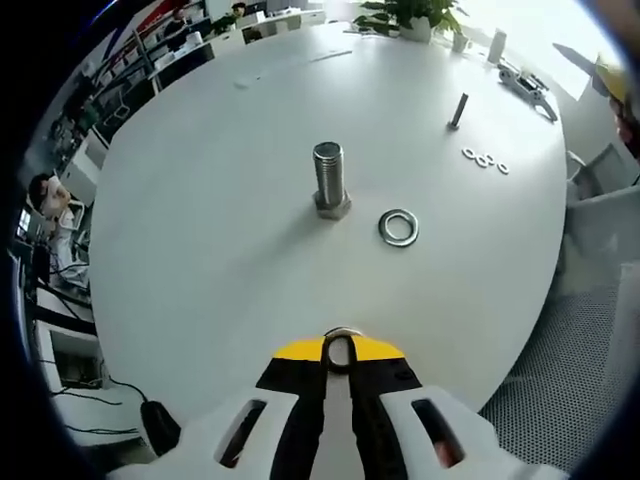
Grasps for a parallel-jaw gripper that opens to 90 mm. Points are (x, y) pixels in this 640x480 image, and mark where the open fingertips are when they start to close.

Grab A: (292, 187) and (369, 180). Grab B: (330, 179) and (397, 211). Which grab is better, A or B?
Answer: A

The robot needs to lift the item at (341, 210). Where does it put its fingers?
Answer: [[309, 171], [353, 189]]

